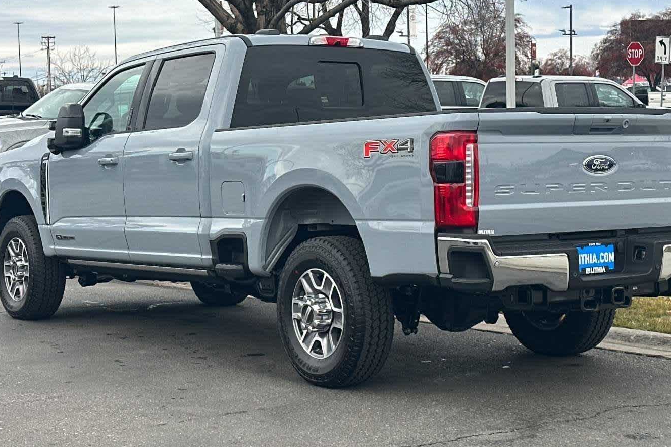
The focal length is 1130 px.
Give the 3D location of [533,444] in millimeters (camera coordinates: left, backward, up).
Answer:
(-930, -5292, -1039)

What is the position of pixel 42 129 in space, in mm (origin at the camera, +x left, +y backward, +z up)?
(4615, -17742, 1478)

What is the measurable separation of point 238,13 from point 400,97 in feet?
24.0

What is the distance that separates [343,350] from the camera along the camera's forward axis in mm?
6318

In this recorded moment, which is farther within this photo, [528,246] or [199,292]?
[199,292]

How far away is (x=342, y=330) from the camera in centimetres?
635

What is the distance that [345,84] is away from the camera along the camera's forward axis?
25.9 feet

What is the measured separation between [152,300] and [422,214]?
17.5 feet

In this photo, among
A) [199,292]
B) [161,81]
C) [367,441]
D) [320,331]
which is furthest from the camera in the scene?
[199,292]

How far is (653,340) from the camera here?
775 cm

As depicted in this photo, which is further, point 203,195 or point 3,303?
point 3,303

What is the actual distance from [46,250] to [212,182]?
2.29 meters

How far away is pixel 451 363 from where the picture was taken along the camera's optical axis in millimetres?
7288

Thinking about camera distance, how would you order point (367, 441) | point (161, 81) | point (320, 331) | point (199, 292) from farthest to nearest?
point (199, 292), point (161, 81), point (320, 331), point (367, 441)

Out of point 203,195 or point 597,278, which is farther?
point 203,195

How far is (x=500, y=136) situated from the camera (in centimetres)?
569

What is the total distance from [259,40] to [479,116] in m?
2.44

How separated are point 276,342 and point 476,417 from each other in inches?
103

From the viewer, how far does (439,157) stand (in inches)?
223

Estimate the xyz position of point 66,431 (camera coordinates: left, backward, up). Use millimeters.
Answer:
(1338, -5635, -1034)

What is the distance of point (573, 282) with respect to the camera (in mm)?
5814

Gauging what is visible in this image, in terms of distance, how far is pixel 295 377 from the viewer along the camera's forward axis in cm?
691

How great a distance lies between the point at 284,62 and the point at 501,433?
10.6 feet
